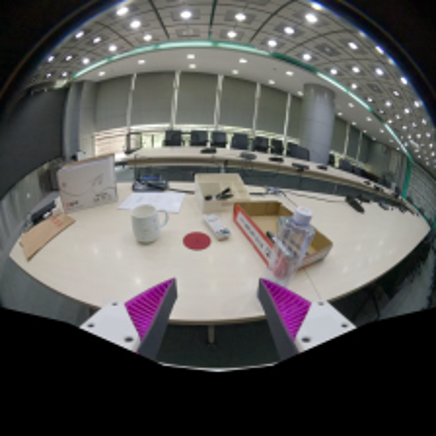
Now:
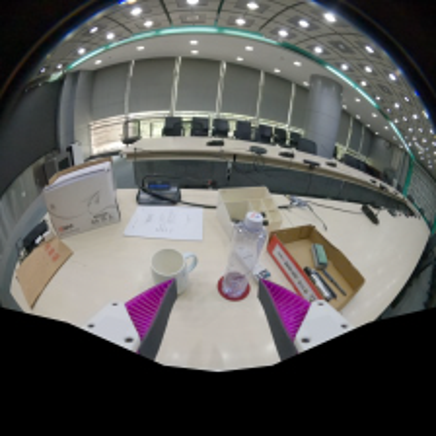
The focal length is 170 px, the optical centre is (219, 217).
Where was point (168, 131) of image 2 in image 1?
[167, 142]
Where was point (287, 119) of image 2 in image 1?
[283, 130]
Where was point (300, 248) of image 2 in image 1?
[267, 220]
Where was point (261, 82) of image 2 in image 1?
[258, 94]
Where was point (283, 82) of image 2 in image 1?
[279, 94]
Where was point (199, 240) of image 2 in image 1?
[176, 212]
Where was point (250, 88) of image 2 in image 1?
[246, 101]
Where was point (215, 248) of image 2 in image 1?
[188, 216]
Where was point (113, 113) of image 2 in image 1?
[116, 125]
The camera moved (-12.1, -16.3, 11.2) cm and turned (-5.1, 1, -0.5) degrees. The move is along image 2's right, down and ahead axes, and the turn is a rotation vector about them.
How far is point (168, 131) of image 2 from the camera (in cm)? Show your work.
Match in image 1: (167, 142)
Lens distortion: too large to triangulate
Depth by eye ≈ 407.9 cm
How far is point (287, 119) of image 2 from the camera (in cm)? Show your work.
Match in image 1: (283, 130)
Lens distortion: too large to triangulate
Depth by eye ≈ 512.6 cm
